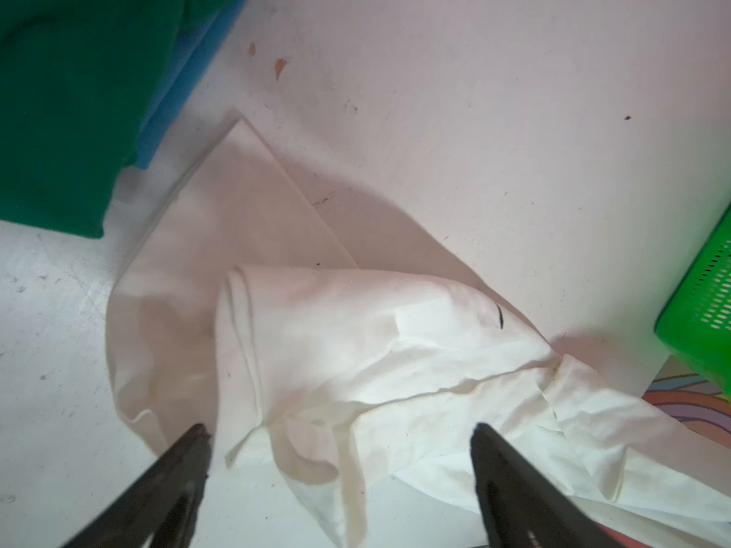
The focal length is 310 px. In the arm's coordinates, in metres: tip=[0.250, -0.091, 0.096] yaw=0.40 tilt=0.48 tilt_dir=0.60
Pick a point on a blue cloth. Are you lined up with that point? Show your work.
Blue cloth: pixel (183, 71)
Where the gripper would land: (262, 313)
Offset right in the image ≈ -0.022 m
Offset up in the image ≈ 0.105 m
Image right, in the arm's axes = (cos(yaw), sin(yaw)) = (cos(0.40), sin(0.40)) = (0.921, 0.389)
Image up, in the arm's axes = (-sin(yaw), cos(yaw)) = (-0.389, 0.921)
Move = offset right · image right + offset up · image up = -0.022 · (0.921, 0.389) + 0.105 · (-0.389, 0.921) = (-0.061, 0.088) m
Goal = tip + move = (0.250, -0.091) + (-0.061, 0.088) = (0.189, -0.003) m
Distance to move = √((-0.061)² + 0.088²) = 0.107 m
Lined up (within 0.02 m)? 0.107 ≥ 0.02, so no
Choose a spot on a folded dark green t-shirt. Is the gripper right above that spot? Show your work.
Folded dark green t-shirt: pixel (18, 108)
Where the gripper would land: (262, 313)
Offset right in the image ≈ -0.062 m
Offset up in the image ≈ 0.089 m
Image right, in the arm's axes = (cos(yaw), sin(yaw)) = (cos(0.40), sin(0.40)) = (0.921, 0.389)
Image up, in the arm's axes = (-sin(yaw), cos(yaw)) = (-0.389, 0.921)
Move = offset right · image right + offset up · image up = -0.062 · (0.921, 0.389) + 0.089 · (-0.389, 0.921) = (-0.092, 0.058) m
Goal = tip + move = (0.250, -0.091) + (-0.092, 0.058) = (0.158, -0.033) m
Distance to move = √((-0.092)² + 0.058²) = 0.109 m
Lined up (within 0.02 m)? 0.109 ≥ 0.02, so no
